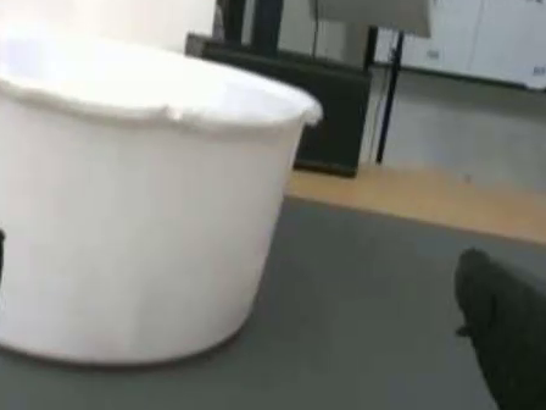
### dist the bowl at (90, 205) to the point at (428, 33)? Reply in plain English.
The 3D distance between the bowl at (90, 205) and the point at (428, 33) comes to 1770 millimetres.

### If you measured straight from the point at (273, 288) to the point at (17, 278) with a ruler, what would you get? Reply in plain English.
The straight-line distance between the point at (273, 288) and the point at (17, 278) is 189 millimetres.

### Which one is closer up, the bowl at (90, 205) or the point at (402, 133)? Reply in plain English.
For the bowl at (90, 205) versus the point at (402, 133), closer to the camera is the bowl at (90, 205).

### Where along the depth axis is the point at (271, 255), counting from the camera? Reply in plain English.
The point at (271, 255) sits 445 millimetres from the camera.

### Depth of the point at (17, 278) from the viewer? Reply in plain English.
Relative to the camera, the point at (17, 278) sits at a depth of 241 millimetres.

